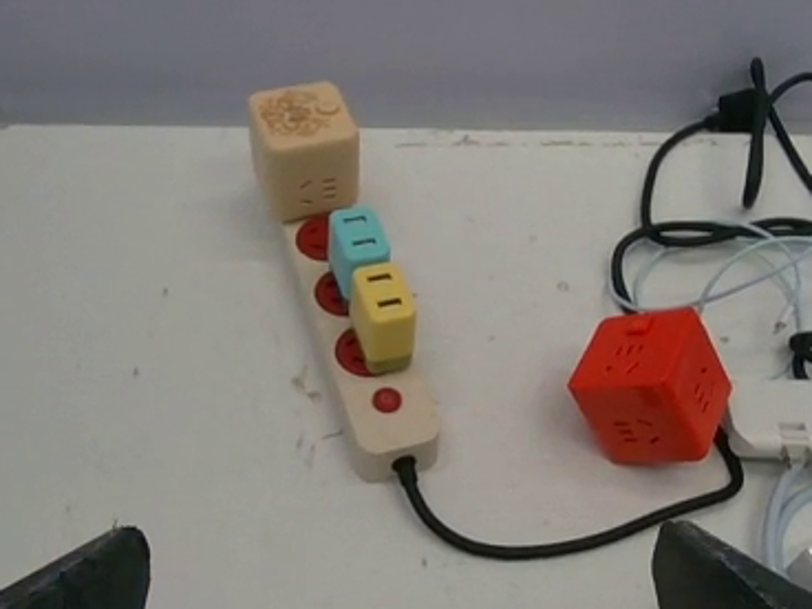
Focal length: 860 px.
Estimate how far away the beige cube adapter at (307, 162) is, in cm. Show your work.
True span ≈ 7.4 cm
Endpoints: (296, 86), (315, 212)
Span in pixels = sqrt((315 - 296)^2 + (212 - 86)^2) = 127 px
Distance from the camera = focal length * true span / span in pixels = 860 * 7.4 / 127 = 50.1 cm
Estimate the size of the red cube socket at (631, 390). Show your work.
True span ≈ 8.5 cm
Endpoints: (575, 397), (729, 380)
Span in pixels = sqrt((729 - 575)^2 + (397 - 380)^2) = 155 px
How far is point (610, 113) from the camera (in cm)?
67.9
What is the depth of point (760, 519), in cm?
47.1
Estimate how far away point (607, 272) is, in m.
0.568
